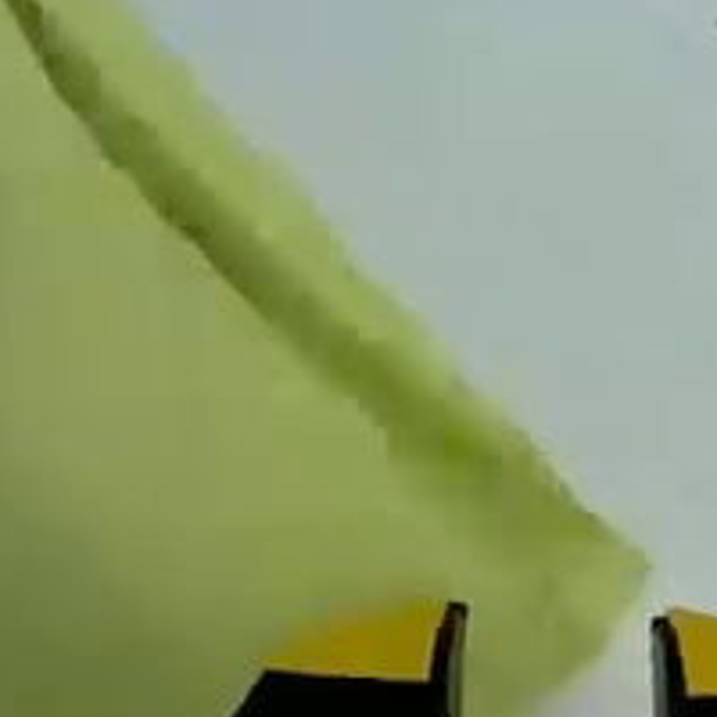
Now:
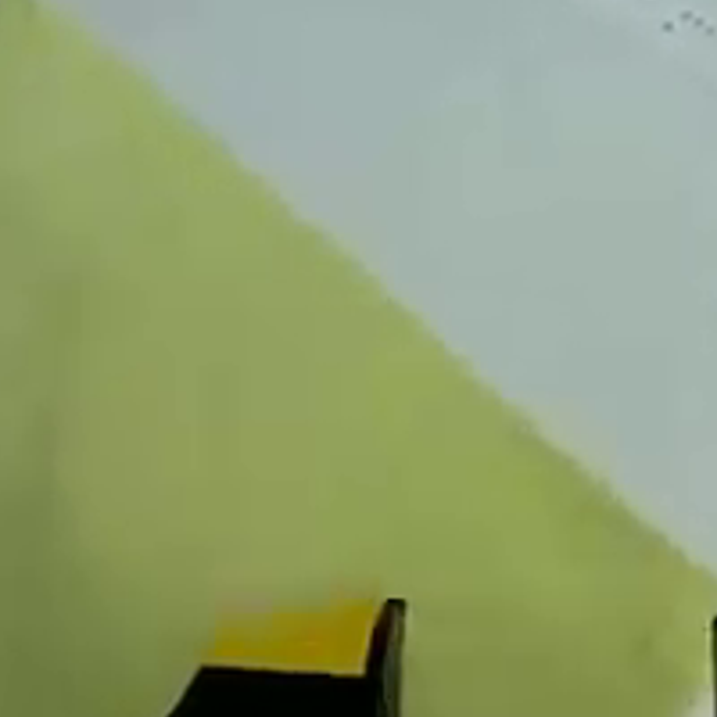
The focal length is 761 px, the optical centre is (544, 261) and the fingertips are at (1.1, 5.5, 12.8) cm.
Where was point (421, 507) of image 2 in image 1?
[354, 465]
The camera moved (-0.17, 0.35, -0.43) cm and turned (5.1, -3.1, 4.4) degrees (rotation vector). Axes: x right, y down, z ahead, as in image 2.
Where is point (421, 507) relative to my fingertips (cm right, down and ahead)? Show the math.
Match in image 1: (354, 465)
Lens distortion: too large to triangulate
Depth by eye ~ 16.0 cm
Right of the camera ~ -2.7 cm
Down from the camera ~ 5.4 cm
From the fingertips = (right, down, depth) - fingertips = (-2.7, 5.4, 16.0) - (1.1, 5.5, 12.8) = (-3.8, -0.1, 3.2) cm
Between the fingers? no
